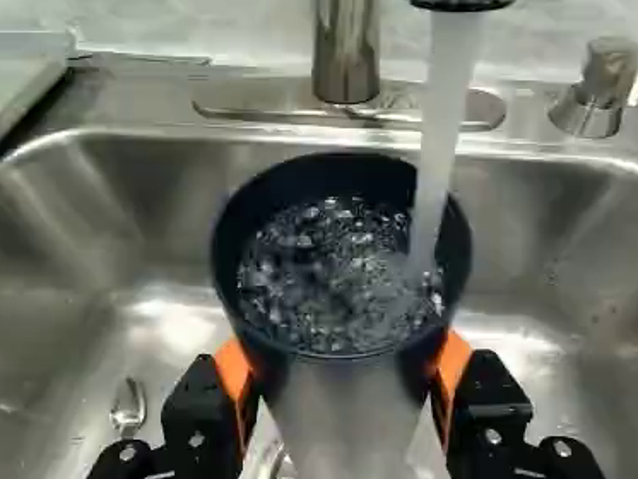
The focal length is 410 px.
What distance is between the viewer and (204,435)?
0.122 m

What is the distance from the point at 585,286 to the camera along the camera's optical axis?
1.136 ft

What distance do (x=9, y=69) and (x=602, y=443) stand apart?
2.069 ft

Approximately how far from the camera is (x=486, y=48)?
37.0 cm

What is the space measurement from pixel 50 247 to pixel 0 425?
0.485ft

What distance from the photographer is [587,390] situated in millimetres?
358

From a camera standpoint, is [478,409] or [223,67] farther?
[223,67]

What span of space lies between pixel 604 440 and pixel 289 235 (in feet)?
1.189

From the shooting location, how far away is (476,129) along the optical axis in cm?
31.7

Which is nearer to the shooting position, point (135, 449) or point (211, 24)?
point (135, 449)

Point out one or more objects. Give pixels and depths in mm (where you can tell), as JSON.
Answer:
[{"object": "spoon", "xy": [129, 408], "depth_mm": 394}, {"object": "cup", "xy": [341, 435]}, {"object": "soap pump", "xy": [604, 88], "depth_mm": 286}]

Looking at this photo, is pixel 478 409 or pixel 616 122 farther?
pixel 616 122

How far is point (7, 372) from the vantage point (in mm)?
334

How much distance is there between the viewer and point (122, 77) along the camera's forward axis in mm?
391

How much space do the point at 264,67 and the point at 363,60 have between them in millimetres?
137

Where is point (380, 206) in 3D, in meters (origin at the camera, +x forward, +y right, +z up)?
(0.136, 0.021, 0.011)

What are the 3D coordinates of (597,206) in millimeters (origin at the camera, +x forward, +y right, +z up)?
(311, 219, 26)

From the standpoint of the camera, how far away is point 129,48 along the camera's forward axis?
0.419m
